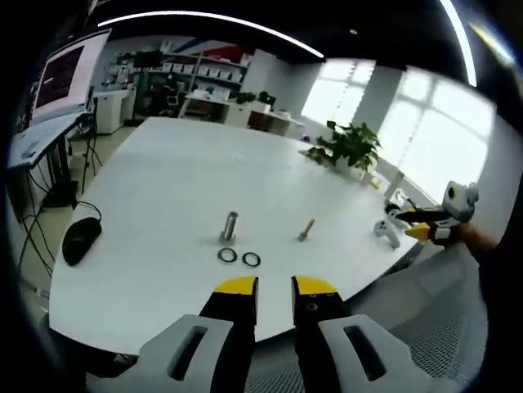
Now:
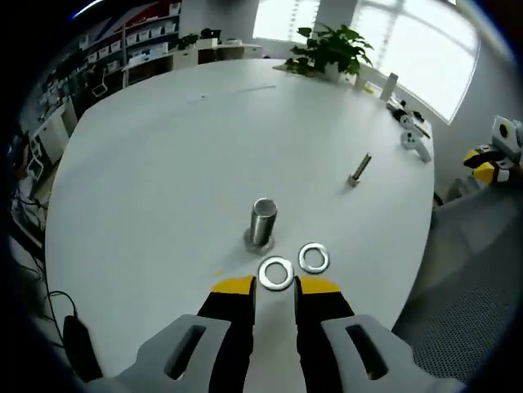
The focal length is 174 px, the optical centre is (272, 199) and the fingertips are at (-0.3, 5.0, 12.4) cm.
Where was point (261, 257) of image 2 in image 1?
[224, 246]
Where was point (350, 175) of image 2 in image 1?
[301, 232]
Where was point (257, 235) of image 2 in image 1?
[226, 232]
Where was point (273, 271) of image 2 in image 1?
[227, 254]
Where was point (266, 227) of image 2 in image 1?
[231, 226]
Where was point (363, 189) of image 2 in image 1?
[311, 245]
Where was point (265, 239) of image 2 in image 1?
[229, 236]
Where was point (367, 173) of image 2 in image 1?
[320, 238]
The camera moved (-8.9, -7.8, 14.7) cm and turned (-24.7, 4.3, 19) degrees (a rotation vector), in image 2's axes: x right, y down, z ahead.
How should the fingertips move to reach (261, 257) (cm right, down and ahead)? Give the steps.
In image 1: (224, 246)
Lens distortion: small
With the camera's turn undone = (224, 246) rotated by (24.7, -4.3, -19) degrees = (217, 186)
Parallax in y = 186 - 257 = -71 px
Pixels from centre = 186 - 199 = -13 px
Depth = (focal length * move down - pixels from centre * move ahead) / parallax = (174 * (-7.8) - (-13) * 14.7) / (-71) = (-1357.2 - (-191.1)) / (-71) = -1166.1 / (-71) = 16.4 cm
Right of the camera ~ -1.1 cm
Down from the camera ~ 5.7 cm
Offset = (right, down, depth) - fingertips = (-1.1, 5.7, 16.4) - (-0.3, 5.0, 12.4) = (-0.8, 0.7, 4.0) cm
Between the fingers? no
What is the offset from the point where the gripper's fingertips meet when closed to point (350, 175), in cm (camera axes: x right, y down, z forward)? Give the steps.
In image 1: (301, 232)
Lens distortion: too large to triangulate
Depth by eye ~ 24.8 cm
Right of the camera ~ 12.2 cm
Down from the camera ~ -3.7 cm
Offset = (right, down, depth) - fingertips = (12.2, -3.7, 24.8) - (-0.3, 5.0, 12.4) = (12.5, -8.7, 12.4) cm
Between the fingers? no
